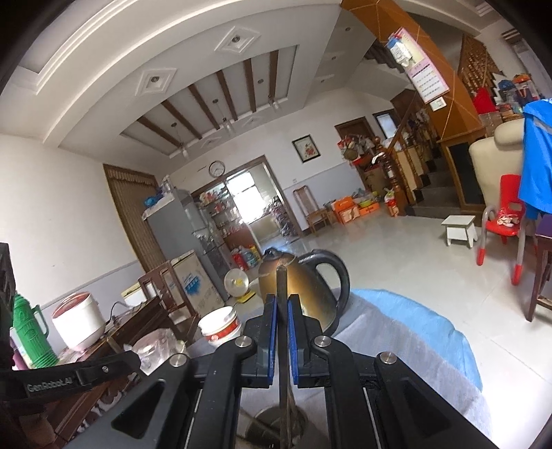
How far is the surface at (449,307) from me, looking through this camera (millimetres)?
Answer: It's 913 mm away.
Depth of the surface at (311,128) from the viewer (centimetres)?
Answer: 434.9 cm, roughly.
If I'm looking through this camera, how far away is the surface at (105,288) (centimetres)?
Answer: Depth: 150.6 cm.
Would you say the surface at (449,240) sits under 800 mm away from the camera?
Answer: no
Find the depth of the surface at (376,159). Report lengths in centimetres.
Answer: Around 260.8 cm.
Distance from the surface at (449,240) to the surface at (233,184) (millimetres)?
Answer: roughly 4323 mm
